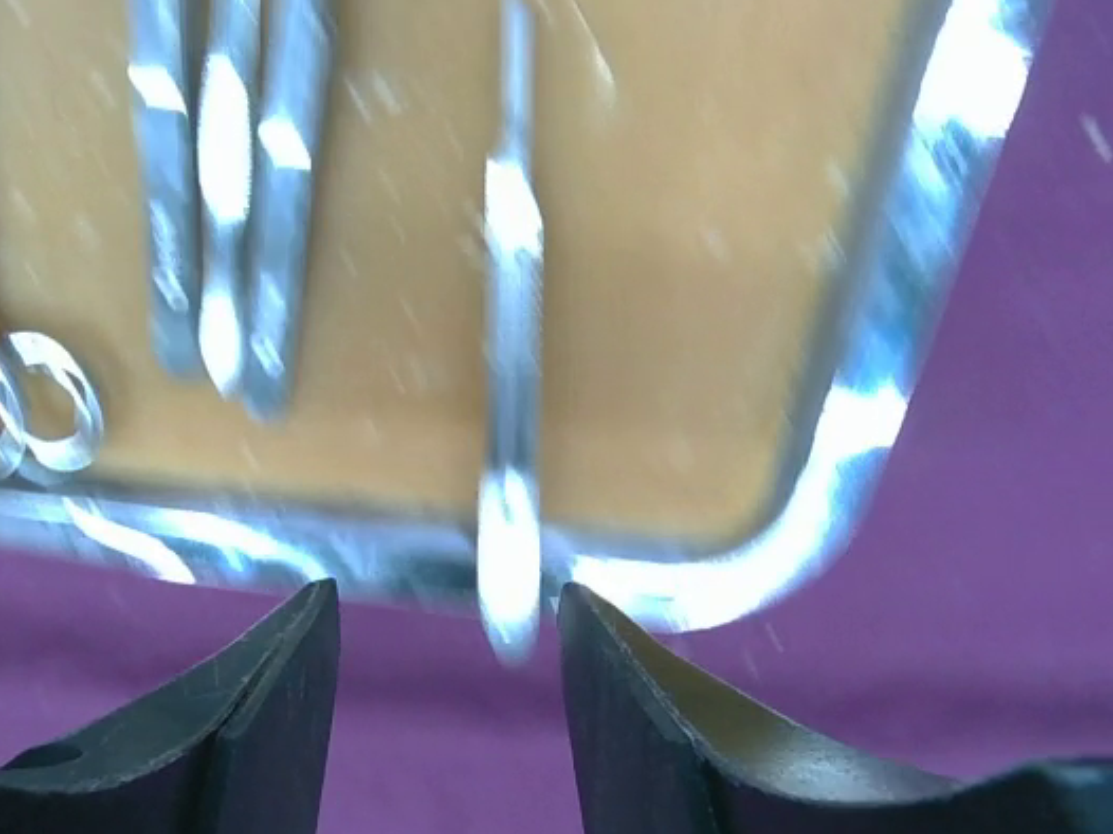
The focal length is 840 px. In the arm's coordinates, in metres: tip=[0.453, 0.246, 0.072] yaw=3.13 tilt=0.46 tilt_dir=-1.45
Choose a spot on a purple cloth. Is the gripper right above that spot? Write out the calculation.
Purple cloth: at (953, 646)
Going straight down, the gripper lands at: (464, 482)
Gap right in the picture ≈ 0.128 m
Gap up in the picture ≈ -0.047 m
Picture right, in the arm's axes = (cos(yaw), sin(yaw)) = (cos(3.13), sin(3.13)) = (-1.000, 0.012)
Picture up, in the arm's axes = (-sin(yaw), cos(yaw)) = (-0.012, -1.000)
Move = gap right × picture right + gap up × picture up = 0.128 × (-1.000, 0.012) + (-0.047) × (-0.012, -1.000) = (-0.127, 0.049) m
Goal = tip + move = (0.453, 0.246) + (-0.127, 0.049) = (0.326, 0.295) m
Length of the move = √((-0.127)² + 0.049²) = 0.136 m
Lined up (within 0.02 m)? 0.136 ≥ 0.02, so no
